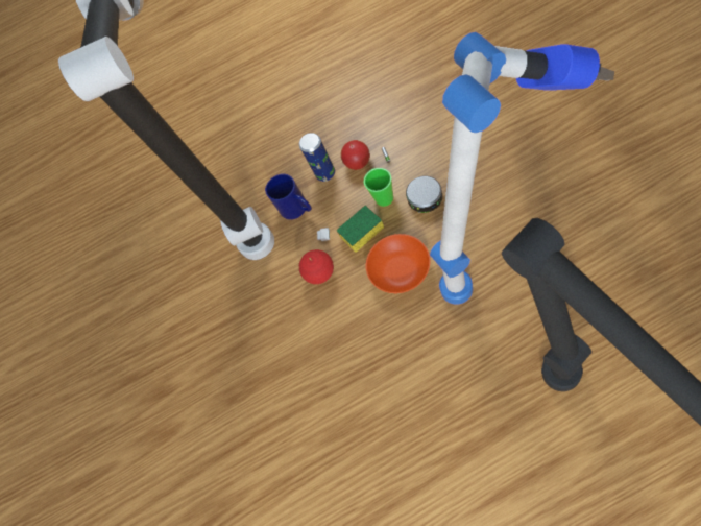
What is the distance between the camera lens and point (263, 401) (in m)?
1.23

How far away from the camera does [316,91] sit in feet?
5.16

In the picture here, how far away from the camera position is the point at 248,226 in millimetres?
1294

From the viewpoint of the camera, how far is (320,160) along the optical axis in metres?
1.36

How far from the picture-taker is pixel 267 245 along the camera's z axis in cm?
136.4

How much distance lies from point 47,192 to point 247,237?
71.5 centimetres

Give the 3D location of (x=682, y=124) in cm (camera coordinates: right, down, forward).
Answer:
(76.4, -31.8, 125.9)

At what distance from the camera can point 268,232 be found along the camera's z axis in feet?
4.51

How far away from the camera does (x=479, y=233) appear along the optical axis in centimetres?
127.2

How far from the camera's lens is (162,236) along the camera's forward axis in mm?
1489

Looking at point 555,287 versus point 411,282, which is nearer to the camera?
point 555,287

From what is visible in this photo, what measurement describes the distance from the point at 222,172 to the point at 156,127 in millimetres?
572

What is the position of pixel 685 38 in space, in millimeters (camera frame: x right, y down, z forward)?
(830, -557, 1355)

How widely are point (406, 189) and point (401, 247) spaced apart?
14.4 centimetres

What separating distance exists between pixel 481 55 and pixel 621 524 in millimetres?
826

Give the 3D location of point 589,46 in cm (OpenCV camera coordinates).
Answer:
(61.1, -55.3, 141.5)

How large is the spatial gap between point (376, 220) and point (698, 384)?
750 mm

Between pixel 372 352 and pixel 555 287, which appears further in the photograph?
pixel 372 352

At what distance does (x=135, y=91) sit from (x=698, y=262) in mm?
1099

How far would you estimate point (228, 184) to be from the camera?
4.951 ft
